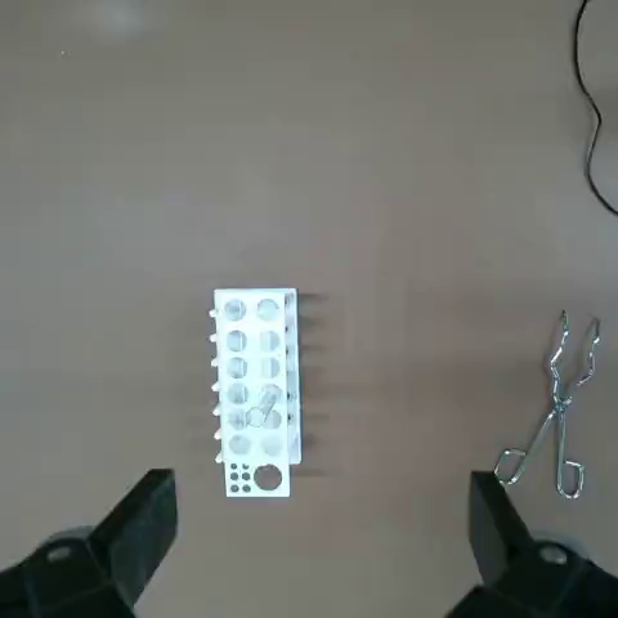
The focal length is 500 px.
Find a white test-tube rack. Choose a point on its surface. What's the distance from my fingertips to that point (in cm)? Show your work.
Where the fingertips would meet: at (326, 478), depth ≈ 15.6 cm
White test-tube rack: at (256, 390), depth ≈ 52.8 cm
Forward = object depth − fingertip depth = 52.8 − 15.6 = 37.2 cm
Right of the fingertips ≈ -9.2 cm
Down from the fingertips ≈ 2.8 cm
Distance = √(forward² + right² + down²) = √(37.2² + (-9.2)² + 2.8²) = 38.4 cm
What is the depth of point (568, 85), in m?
0.576
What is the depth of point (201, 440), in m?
0.634
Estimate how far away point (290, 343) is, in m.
0.601
